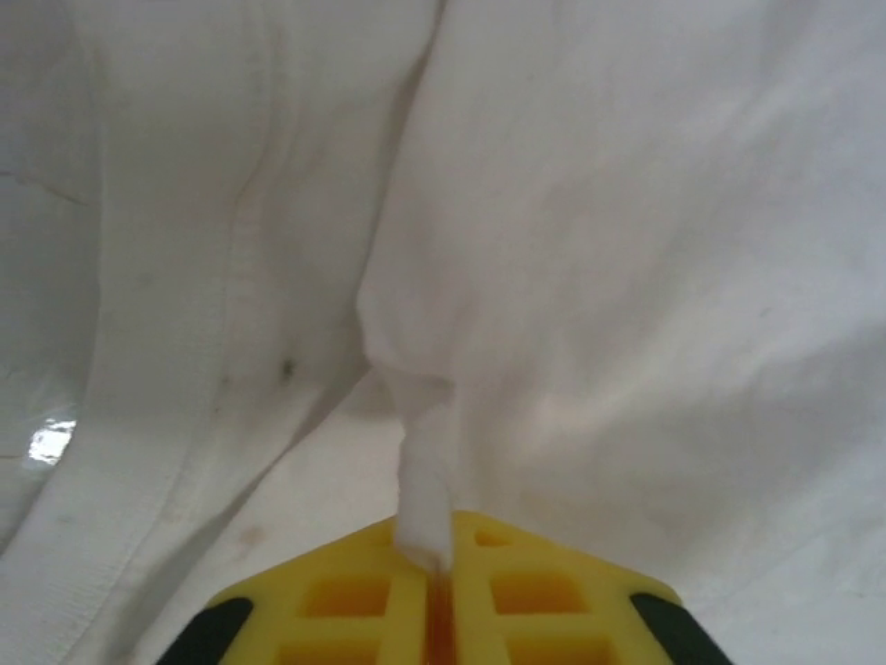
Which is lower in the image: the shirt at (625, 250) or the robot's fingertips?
the robot's fingertips
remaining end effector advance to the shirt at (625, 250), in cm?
6
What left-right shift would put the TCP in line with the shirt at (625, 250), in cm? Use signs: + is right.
4
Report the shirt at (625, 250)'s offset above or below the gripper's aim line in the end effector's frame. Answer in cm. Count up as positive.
3
